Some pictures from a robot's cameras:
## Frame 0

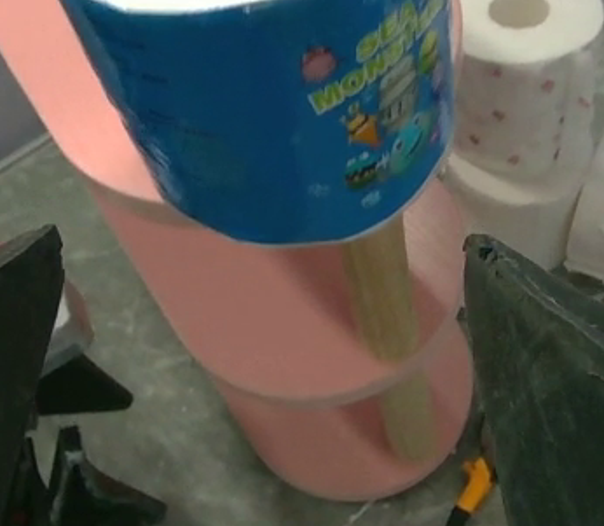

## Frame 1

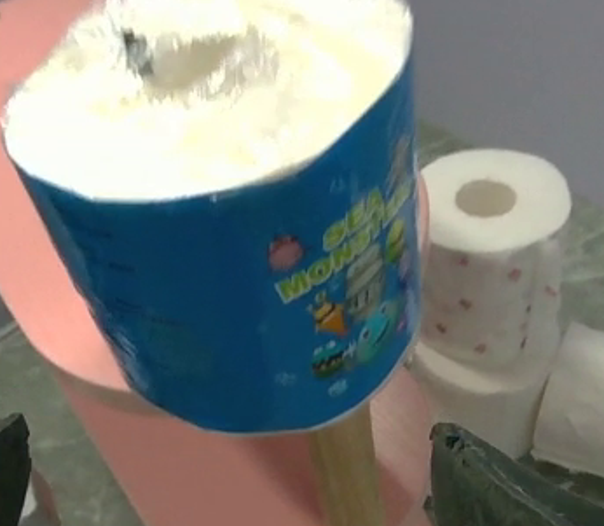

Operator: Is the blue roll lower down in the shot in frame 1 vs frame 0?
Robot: yes
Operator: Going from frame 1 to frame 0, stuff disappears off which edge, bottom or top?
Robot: top
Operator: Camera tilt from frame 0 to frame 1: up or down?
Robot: up
